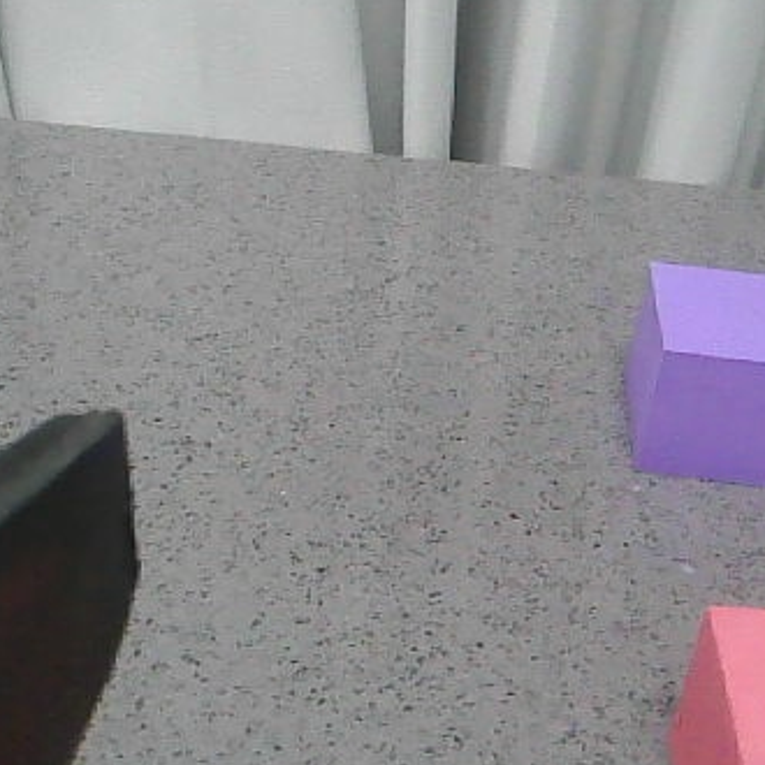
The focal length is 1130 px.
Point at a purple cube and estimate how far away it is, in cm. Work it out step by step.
Pixel: (729, 372)
Endpoints: (713, 479), (739, 272)
Span in pixels = √((739 − 713)² + (479 − 272)²) = 209 px
Actual span ≈ 8.3 cm
Distance from the camera = focal length × actual span ÷ span in pixels = 1130 × 8.3 ÷ 209 = 44.9 cm
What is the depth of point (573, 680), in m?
0.358
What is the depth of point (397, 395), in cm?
46.7
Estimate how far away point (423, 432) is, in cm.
45.0
